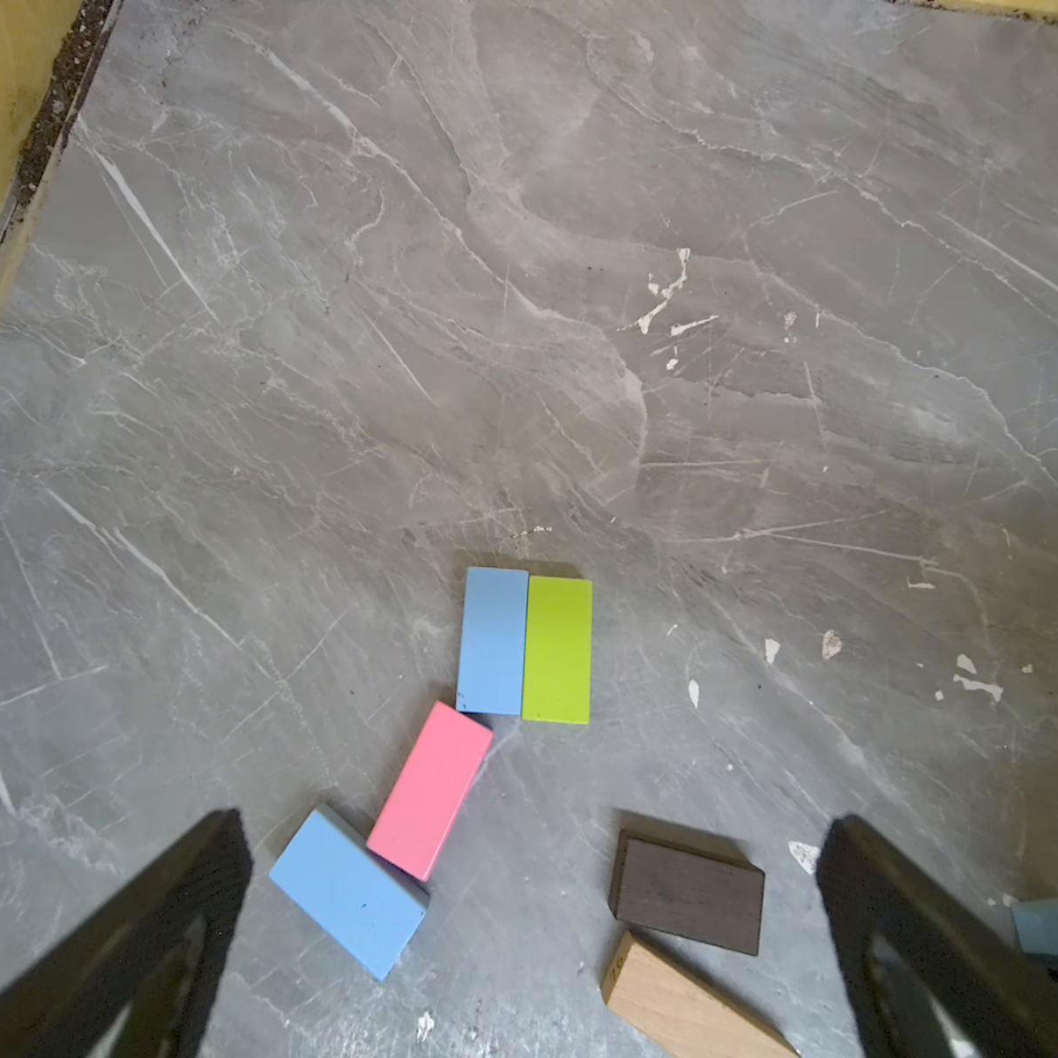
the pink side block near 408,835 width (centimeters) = 3
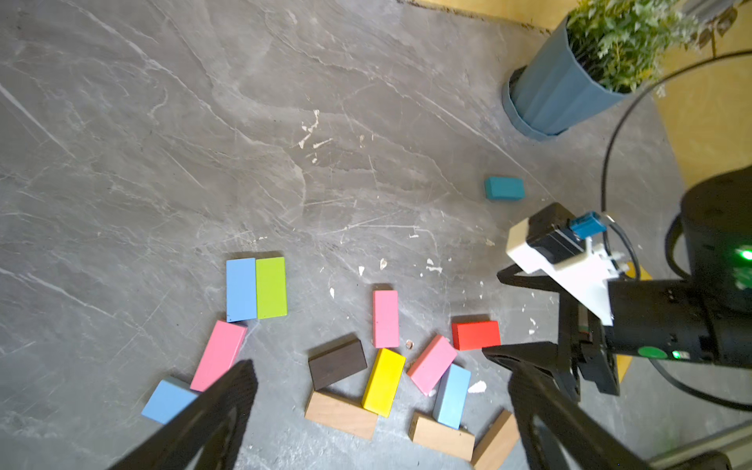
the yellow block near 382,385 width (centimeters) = 3
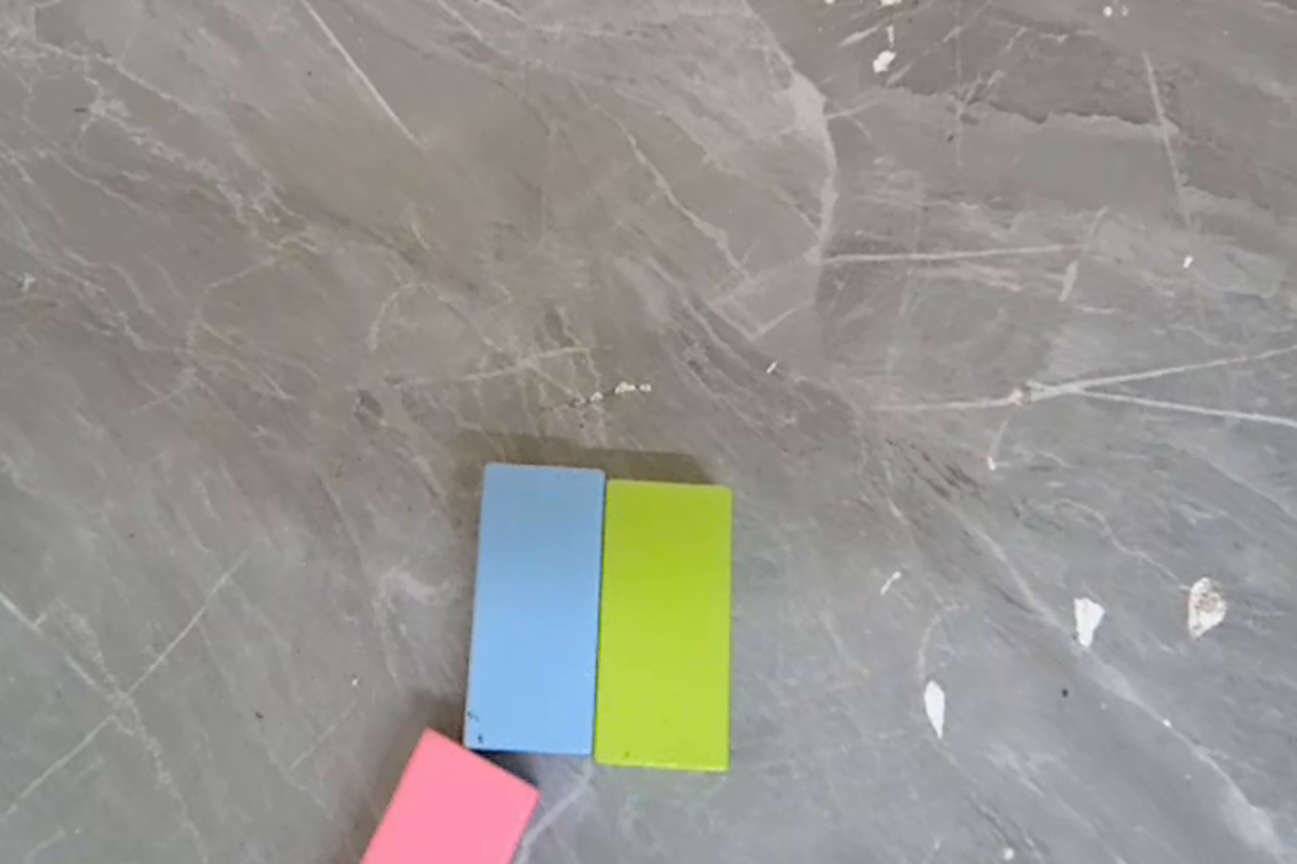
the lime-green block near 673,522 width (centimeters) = 3
